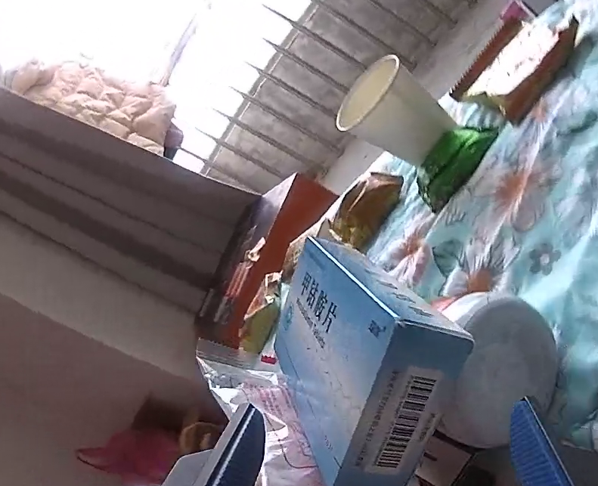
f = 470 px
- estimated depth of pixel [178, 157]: 2.63 m.
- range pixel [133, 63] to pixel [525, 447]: 2.55 m.
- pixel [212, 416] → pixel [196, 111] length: 1.64 m.
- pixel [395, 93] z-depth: 0.33 m.
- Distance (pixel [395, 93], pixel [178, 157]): 2.45 m.
